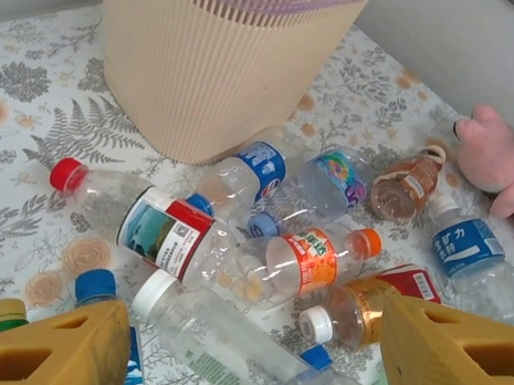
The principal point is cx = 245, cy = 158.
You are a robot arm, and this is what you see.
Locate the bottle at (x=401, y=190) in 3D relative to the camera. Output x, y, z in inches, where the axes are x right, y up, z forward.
(6.8, -1.4, 19.0)

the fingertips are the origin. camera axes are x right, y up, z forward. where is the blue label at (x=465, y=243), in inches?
(9.3, -2.3, 14.8)

